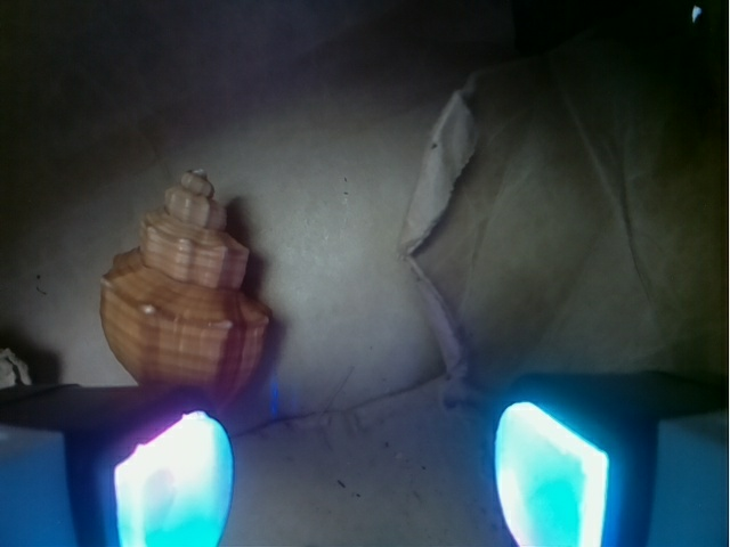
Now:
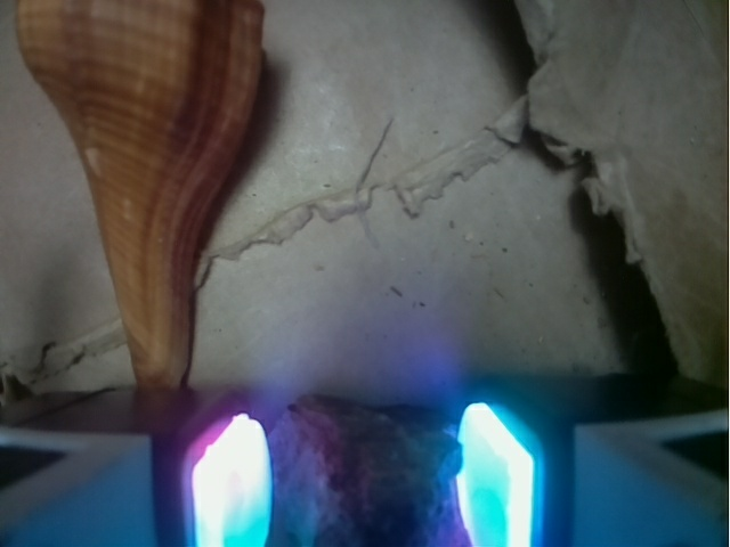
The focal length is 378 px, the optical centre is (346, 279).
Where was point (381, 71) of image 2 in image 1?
[350, 334]
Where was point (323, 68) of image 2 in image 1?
[309, 328]
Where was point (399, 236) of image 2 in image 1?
[348, 448]
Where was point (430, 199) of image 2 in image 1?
[373, 425]
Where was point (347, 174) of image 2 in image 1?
[316, 402]
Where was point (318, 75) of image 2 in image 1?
[305, 333]
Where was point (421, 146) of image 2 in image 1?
[371, 389]
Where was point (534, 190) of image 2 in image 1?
[453, 428]
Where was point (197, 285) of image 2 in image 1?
hidden
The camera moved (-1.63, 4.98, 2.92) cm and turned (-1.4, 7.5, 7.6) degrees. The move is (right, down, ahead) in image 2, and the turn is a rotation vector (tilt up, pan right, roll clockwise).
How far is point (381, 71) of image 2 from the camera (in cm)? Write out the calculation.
In image 1: (350, 334)
Lens distortion: small
Without the rotation = (350, 334) rotated by (1.4, -7.5, -7.6) degrees = (307, 327)
Disparity in y = 327 - 71 = 256 px
Pixels from centre = 327 - 279 = 48 px
Depth = (focal length * move down - pixels from centre * move ahead) / disparity = (378 * 4.98 - 48 * 2.92) / 256 = (1882.44 - 140.16) / 256 = 1742.28 / 256 = 6.8 cm
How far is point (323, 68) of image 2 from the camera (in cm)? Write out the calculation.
In image 1: (309, 328)
Lens distortion: small
Without the rotation = (309, 328) rotated by (1.4, -7.5, -7.6) degrees = (265, 327)
Disparity in y = 327 - 68 = 259 px
Pixels from centre = 327 - 279 = 48 px
Depth = (focal length * move down - pixels from centre * move ahead) / disparity = (378 * 4.98 - 48 * 2.92) / 259 = (1882.44 - 140.16) / 259 = 1742.28 / 259 = 6.7 cm
